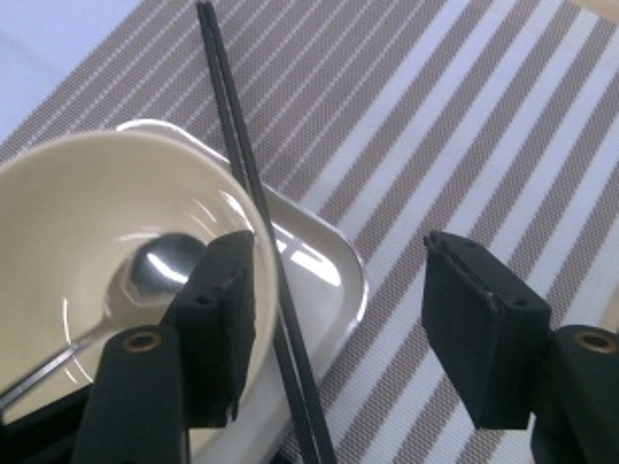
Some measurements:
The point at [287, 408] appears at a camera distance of 19.2 centimetres.
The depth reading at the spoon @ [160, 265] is 17.8 centimetres.
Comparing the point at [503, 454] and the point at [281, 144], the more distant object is the point at [281, 144].
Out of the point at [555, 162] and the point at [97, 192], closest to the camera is the point at [97, 192].
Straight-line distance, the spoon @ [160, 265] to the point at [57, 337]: 5.7 centimetres.
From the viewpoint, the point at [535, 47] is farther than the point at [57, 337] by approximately 6.9 centimetres.
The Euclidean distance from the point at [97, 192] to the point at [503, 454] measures 20.4 centimetres.
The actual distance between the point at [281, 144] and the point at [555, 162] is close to 14.4 centimetres.
